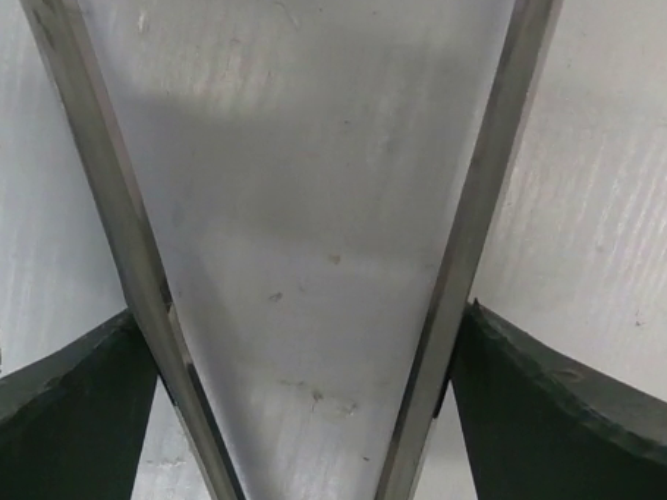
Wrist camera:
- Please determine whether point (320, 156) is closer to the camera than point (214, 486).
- Yes
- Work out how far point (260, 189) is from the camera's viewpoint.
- Around 14.4 cm
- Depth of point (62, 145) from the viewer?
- Around 13.9 cm
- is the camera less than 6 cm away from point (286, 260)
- No
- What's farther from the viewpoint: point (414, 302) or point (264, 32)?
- Point (414, 302)
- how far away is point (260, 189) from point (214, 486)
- Around 8.2 cm
